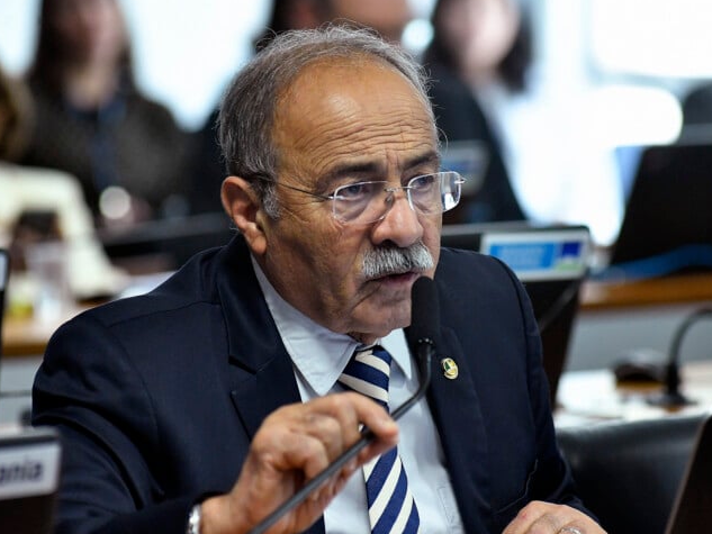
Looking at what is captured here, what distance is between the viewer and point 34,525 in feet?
7.46

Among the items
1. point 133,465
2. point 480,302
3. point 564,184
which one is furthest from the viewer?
point 564,184

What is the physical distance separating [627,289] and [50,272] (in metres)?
1.46

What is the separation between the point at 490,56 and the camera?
484 inches

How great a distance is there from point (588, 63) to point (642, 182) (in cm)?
924

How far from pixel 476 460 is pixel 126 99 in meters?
6.89

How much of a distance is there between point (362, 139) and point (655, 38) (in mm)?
13010

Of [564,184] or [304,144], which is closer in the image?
[304,144]

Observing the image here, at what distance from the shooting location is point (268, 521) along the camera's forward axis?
98.3 inches

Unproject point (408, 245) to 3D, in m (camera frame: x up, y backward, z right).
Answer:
(0.02, -3.28, 0.06)

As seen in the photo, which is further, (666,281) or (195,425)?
(666,281)

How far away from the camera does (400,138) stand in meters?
3.33

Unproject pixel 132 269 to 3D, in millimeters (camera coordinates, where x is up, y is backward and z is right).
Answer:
(-6, -8197, -622)

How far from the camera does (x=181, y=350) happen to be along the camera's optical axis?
3244 mm

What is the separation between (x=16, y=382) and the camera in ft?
21.3

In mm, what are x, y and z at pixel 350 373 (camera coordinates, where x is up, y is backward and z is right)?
(-123, -3395, -6)

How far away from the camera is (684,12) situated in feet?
52.4

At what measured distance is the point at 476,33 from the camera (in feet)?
39.0

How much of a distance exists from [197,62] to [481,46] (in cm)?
289

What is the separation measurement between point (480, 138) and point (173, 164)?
153 cm

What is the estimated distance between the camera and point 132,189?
10.2 metres

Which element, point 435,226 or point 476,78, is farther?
point 476,78

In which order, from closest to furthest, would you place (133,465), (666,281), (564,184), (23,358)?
(133,465)
(23,358)
(666,281)
(564,184)
